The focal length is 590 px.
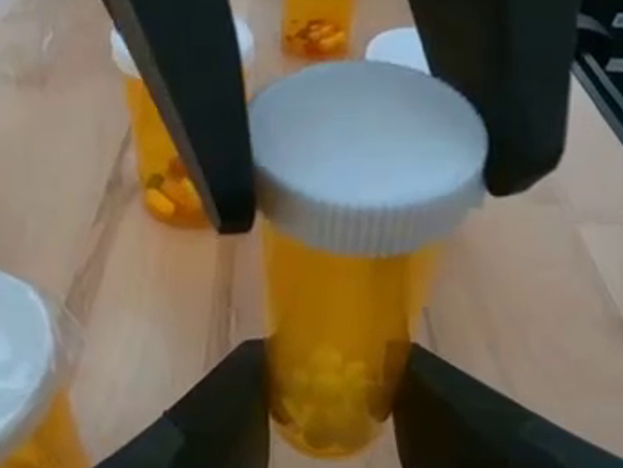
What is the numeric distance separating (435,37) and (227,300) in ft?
0.442

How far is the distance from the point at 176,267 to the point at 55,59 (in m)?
0.168

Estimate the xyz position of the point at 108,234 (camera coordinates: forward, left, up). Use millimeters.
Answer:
(211, 74, 0)

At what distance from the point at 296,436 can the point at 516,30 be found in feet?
0.225

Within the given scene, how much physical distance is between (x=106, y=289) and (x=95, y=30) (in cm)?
20.1

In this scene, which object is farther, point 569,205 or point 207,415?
point 569,205

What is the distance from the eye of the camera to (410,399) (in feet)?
0.302

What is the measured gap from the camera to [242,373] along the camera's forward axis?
8.8cm

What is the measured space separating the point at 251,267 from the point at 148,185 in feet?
0.162

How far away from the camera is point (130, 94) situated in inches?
7.42

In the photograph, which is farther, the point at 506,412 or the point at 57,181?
the point at 57,181

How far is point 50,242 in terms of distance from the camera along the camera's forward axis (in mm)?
205

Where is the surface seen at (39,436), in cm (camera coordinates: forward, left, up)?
(9.8, 4.7, -3.5)

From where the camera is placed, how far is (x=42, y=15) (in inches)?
13.43

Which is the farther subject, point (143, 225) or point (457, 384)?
point (143, 225)

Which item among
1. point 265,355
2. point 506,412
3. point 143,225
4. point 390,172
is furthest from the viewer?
point 143,225

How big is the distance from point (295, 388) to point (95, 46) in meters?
0.287

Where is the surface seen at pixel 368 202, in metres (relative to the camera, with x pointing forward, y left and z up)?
(0.053, -0.005, 0.003)

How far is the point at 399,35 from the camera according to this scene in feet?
0.652

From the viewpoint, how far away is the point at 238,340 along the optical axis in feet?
0.596

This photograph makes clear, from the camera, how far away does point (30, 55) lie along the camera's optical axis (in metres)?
0.305

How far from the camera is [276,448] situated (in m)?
0.155

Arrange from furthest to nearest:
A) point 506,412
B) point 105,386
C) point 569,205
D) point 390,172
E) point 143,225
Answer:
point 569,205 → point 143,225 → point 105,386 → point 506,412 → point 390,172
